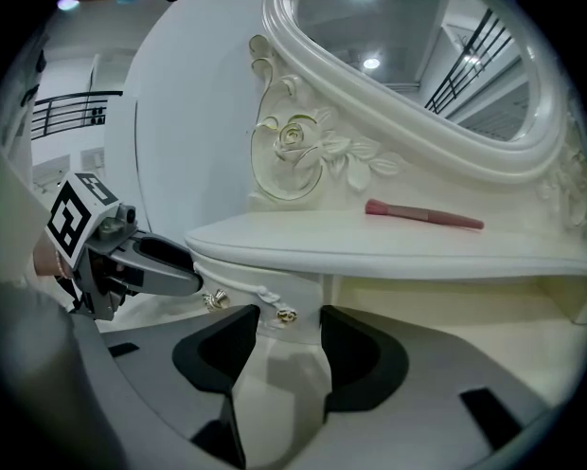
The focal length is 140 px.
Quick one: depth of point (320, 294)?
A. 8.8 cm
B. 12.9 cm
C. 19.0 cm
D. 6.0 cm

A

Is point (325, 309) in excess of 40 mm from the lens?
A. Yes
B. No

A

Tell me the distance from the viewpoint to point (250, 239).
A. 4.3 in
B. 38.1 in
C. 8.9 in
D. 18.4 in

A

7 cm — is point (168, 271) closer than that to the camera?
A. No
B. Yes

A

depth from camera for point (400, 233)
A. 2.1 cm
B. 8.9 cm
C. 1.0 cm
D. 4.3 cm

B

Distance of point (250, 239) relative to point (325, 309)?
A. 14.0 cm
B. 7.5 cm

B

